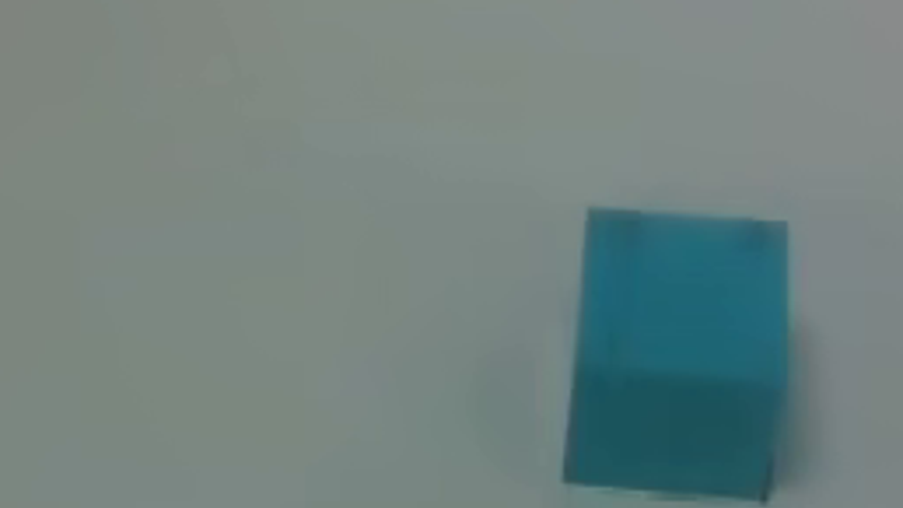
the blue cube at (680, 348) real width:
4.0 centimeters.
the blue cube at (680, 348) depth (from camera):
40.4 centimeters.
